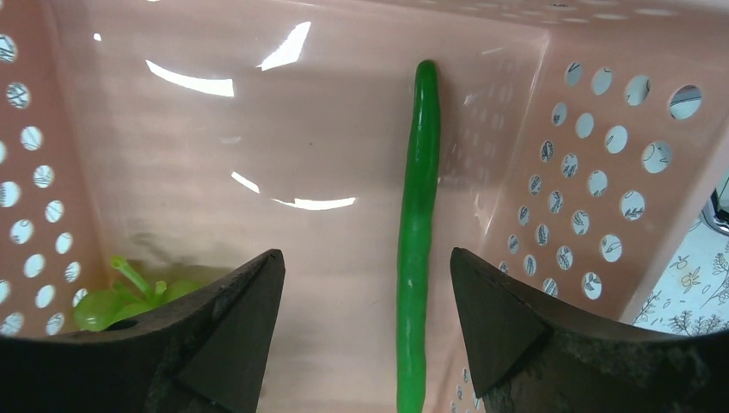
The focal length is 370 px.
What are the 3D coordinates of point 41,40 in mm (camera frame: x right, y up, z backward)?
(-113, 59, -128)

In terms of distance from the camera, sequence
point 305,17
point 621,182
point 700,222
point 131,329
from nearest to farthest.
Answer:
point 131,329
point 621,182
point 305,17
point 700,222

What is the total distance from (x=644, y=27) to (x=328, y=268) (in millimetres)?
158

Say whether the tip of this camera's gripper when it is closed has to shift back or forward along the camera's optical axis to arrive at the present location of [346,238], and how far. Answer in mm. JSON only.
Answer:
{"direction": "forward", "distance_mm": 39}

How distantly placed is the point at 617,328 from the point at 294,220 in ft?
0.462

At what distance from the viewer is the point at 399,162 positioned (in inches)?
6.75

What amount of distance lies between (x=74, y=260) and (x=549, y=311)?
18.6 centimetres

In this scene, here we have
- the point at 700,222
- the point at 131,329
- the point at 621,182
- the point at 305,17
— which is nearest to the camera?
the point at 131,329

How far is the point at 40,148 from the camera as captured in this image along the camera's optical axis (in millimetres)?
135

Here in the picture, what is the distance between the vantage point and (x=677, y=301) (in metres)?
0.228

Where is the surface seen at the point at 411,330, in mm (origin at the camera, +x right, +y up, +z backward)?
(23, -64, -198)

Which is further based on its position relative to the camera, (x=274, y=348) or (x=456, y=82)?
(x=274, y=348)

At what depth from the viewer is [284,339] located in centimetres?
21.8

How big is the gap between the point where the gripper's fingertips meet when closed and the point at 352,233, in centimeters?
3.9

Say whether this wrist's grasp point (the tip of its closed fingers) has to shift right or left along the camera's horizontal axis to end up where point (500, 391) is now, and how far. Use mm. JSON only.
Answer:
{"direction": "right", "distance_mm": 34}

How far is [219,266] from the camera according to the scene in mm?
191

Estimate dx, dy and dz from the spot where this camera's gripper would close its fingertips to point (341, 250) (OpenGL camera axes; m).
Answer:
(-0.013, -0.002, -0.043)

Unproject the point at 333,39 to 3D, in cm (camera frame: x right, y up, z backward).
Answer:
(-1.3, 6.7, -14.5)

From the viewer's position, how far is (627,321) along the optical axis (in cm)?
11.2

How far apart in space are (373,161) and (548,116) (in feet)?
0.250

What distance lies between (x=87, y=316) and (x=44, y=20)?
11.6cm

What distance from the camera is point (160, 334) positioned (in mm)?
66

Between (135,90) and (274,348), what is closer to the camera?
(135,90)

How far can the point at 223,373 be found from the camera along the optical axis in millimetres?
89

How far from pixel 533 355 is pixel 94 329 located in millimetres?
175

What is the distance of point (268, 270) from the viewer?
0.418ft

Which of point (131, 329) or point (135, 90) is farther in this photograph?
point (135, 90)
